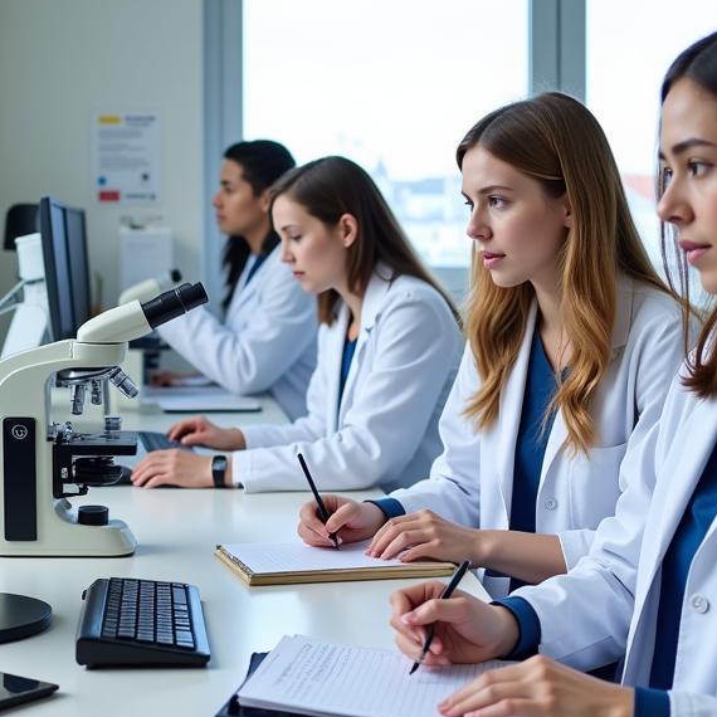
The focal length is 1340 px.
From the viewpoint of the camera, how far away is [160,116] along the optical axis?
4.42m

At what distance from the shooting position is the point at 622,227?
1.93 m

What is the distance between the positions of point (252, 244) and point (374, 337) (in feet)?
5.44

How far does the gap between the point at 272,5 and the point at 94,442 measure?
3255 mm

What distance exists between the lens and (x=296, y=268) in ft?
9.15

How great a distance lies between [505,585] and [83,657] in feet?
3.18

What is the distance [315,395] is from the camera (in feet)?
9.77

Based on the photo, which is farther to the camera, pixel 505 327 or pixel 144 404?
pixel 144 404

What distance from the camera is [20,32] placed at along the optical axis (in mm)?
4396

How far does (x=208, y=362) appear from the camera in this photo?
3686 millimetres

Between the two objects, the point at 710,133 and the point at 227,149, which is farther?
the point at 227,149

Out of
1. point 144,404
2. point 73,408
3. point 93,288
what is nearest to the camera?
point 73,408

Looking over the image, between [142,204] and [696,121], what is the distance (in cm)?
341

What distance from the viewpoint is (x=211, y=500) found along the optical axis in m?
2.11

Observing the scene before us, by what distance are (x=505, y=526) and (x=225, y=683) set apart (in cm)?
84

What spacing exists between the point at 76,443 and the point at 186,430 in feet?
3.30

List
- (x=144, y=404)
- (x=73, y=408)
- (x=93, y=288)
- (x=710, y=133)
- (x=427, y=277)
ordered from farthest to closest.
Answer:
(x=93, y=288), (x=144, y=404), (x=427, y=277), (x=73, y=408), (x=710, y=133)

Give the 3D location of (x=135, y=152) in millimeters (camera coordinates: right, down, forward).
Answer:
(-734, -675, 4421)

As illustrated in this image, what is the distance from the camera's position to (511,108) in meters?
1.96

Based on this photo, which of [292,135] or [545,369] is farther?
[292,135]

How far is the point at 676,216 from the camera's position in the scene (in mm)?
1240

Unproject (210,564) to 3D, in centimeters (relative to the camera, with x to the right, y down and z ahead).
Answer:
(-18, 25, 164)

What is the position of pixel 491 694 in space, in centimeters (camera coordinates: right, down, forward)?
(10, 26, 102)
